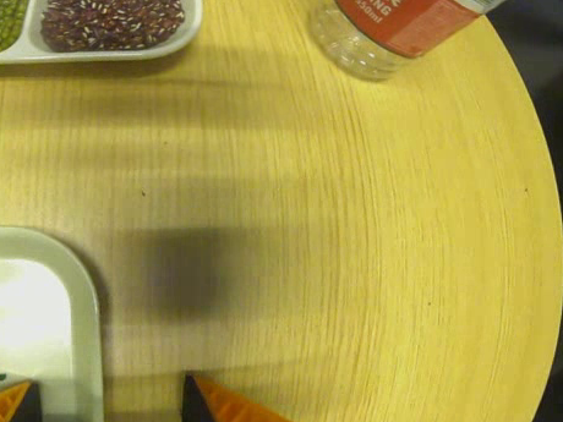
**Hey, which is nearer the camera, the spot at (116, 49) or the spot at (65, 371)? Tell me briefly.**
The spot at (65, 371) is nearer the lens.

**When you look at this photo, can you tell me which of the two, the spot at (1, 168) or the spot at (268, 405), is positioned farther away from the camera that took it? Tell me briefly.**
the spot at (268, 405)

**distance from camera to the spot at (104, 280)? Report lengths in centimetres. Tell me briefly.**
The spot at (104, 280) sits about 13 centimeters away.

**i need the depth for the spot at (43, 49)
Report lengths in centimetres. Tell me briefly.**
Looks like 12 centimeters.

